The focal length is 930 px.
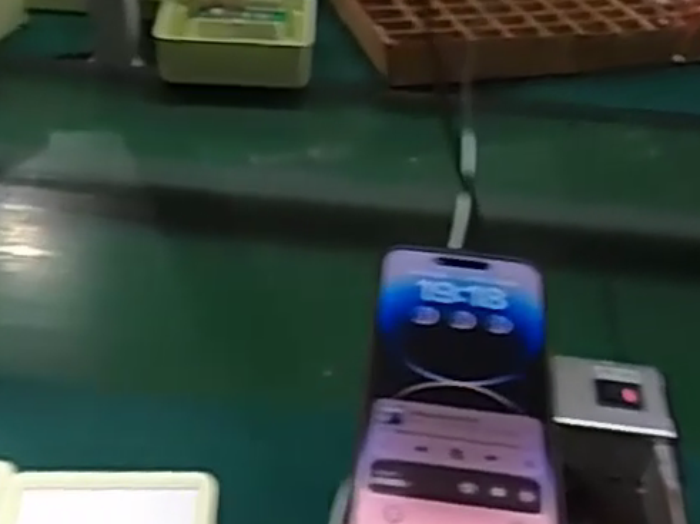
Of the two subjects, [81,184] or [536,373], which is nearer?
[536,373]

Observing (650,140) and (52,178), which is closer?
(52,178)

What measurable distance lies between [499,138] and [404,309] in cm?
49.5

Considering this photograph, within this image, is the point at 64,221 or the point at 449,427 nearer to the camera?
the point at 449,427

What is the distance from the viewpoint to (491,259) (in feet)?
1.460

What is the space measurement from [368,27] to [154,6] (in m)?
0.210

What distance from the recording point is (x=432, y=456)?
1.204ft

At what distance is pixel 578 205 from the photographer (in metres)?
0.866

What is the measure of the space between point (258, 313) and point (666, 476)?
372 mm

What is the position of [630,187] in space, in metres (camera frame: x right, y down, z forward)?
(0.256, -0.069, 0.848)

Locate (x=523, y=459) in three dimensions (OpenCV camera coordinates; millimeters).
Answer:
(67, 75, 366)

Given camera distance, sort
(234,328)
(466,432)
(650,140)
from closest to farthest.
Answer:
(466,432), (234,328), (650,140)

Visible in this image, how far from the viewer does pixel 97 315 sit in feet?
2.303

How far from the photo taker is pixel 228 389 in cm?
69.1

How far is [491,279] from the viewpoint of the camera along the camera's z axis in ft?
1.429

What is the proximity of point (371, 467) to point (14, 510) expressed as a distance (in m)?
0.189

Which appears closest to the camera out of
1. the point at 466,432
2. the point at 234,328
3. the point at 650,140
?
the point at 466,432

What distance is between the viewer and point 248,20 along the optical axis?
0.887 meters

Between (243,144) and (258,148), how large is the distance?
1.01 inches

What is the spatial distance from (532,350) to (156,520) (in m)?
0.193

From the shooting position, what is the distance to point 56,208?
721 mm

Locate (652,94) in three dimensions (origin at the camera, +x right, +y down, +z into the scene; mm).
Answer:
(299, -166, 912)

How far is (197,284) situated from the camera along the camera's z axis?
2.301 ft
